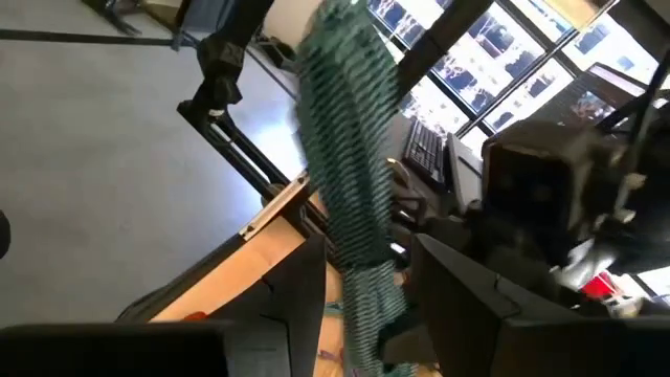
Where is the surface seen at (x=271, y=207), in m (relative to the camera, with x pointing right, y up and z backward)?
(-0.119, -0.033, -0.571)

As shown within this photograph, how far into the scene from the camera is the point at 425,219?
0.211m

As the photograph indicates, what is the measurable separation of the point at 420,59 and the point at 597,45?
3268 mm

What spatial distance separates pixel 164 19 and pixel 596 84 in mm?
2647

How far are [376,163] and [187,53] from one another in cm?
264.4

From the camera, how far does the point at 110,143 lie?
56.77 inches

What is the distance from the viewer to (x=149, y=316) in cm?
38.5

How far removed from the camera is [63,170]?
4.063 feet

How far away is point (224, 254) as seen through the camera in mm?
505

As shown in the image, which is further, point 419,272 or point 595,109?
point 595,109

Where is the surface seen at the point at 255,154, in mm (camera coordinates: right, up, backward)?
(-174, 68, -683)

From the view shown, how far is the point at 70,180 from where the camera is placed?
1.229 meters

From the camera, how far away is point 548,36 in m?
2.901

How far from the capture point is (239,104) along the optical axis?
222.0 centimetres

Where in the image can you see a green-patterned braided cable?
(351,199)

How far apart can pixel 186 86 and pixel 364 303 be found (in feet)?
7.434

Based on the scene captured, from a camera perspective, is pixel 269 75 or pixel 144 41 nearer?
pixel 144 41

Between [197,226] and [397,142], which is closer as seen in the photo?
[397,142]
